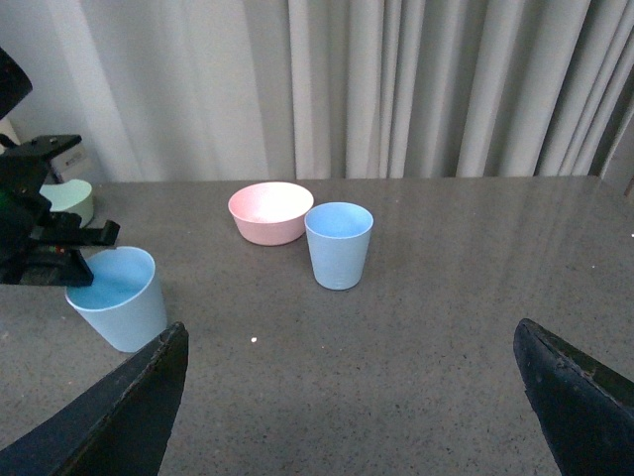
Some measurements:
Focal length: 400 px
Give me the depth of point (518, 43).
a) 1.177 metres b) 0.590 metres
b
Report the point-to-point distance between point (32, 148) and point (510, 108).
a) 0.676 metres b) 0.385 metres
a
Give the depth of point (510, 108) relative to the camera.
a) 0.665 metres b) 0.429 metres
a
What is the distance between the camera and point (270, 303)?
a) 0.866 metres b) 0.118 metres c) 0.446 metres d) 0.230 metres
c
Work out which of point (254, 154) and point (277, 417) is closer to the camera.
a) point (254, 154) b) point (277, 417)
b
In terms of distance from the camera, does point (180, 293) exceed point (32, 148)?
a) No b) Yes
b
Give me the direct distance from point (518, 43) to point (254, 154).
a) 0.248 metres b) 0.454 metres
b
